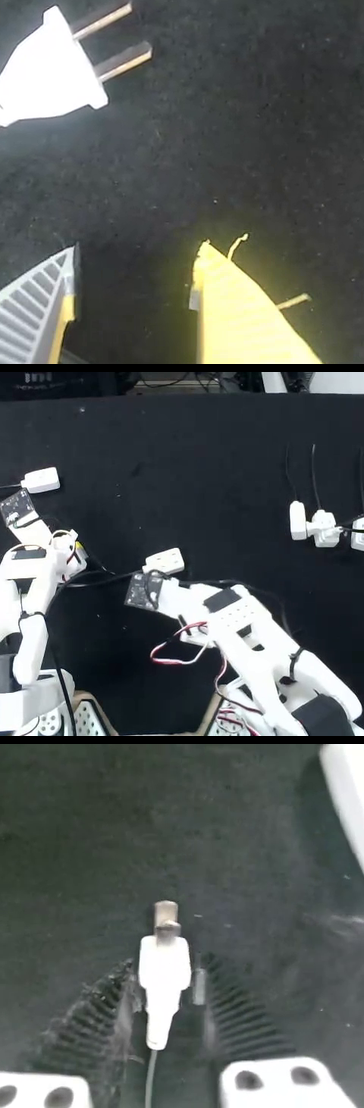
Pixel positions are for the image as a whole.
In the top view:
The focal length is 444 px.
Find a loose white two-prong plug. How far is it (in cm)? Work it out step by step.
Pixel: (41, 73)
Edges: (17, 44), (80, 107)
Size in pixels = sqrt((80 - 17)^2 + (107 - 44)^2) = 89 px
Actual size ≈ 2.1 cm
Distance = focal length * actual size / size in pixels = 444 * 2.1 / 89 = 10.5 cm
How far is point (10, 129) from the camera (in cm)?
12.1
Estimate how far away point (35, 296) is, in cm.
10.3
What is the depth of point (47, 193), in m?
0.12
